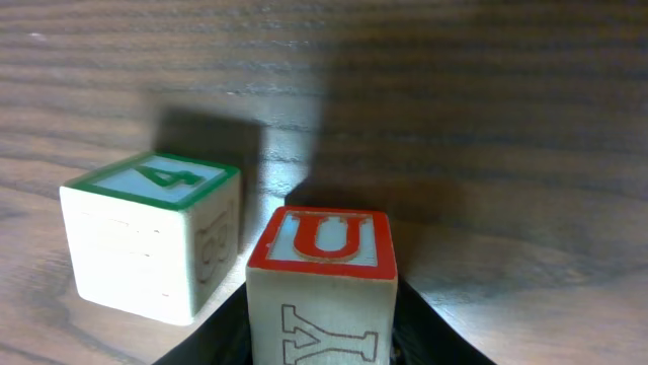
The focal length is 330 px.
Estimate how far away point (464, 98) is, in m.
0.075
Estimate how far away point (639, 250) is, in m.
0.078
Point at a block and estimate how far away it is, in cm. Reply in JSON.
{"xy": [152, 207], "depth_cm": 7.1}
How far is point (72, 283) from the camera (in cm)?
12.3
